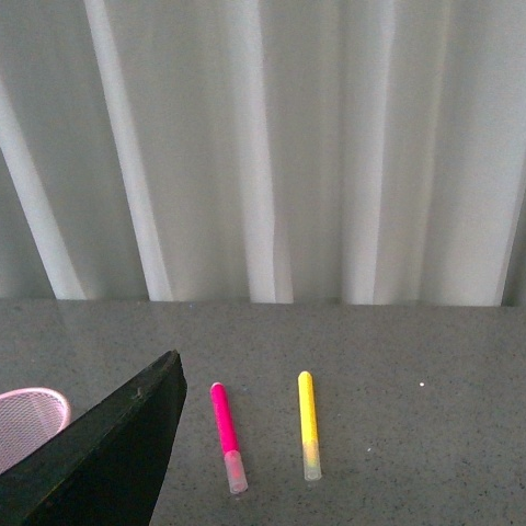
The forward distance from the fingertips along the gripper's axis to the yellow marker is 0.22 metres.
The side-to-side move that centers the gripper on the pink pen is 0.11 metres left.
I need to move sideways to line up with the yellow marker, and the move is 0.02 metres left.
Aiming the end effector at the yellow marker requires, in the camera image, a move down.
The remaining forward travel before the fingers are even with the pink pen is 0.23 metres.
